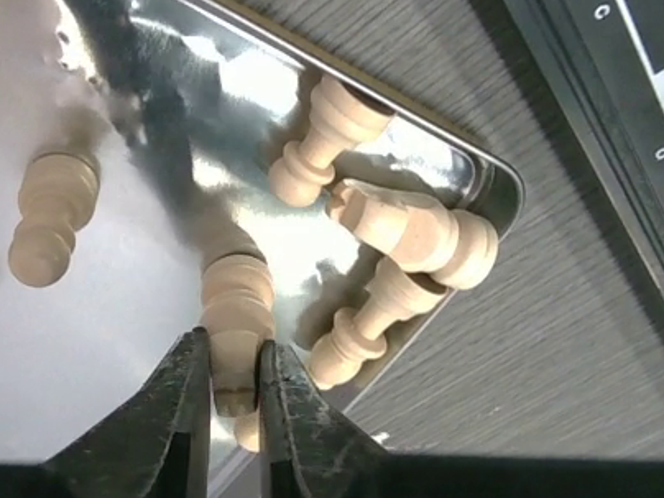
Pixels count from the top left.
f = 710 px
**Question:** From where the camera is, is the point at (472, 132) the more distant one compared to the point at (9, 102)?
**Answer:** yes

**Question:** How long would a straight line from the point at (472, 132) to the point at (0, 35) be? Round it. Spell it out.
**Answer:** ten centimetres

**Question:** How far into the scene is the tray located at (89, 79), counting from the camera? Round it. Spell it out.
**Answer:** thirteen centimetres

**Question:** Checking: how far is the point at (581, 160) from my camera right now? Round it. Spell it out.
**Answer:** seventeen centimetres

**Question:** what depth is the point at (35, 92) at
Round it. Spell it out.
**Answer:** thirteen centimetres

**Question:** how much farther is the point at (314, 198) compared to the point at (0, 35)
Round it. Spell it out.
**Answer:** three centimetres

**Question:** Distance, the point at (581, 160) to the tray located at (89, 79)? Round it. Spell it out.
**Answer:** eleven centimetres

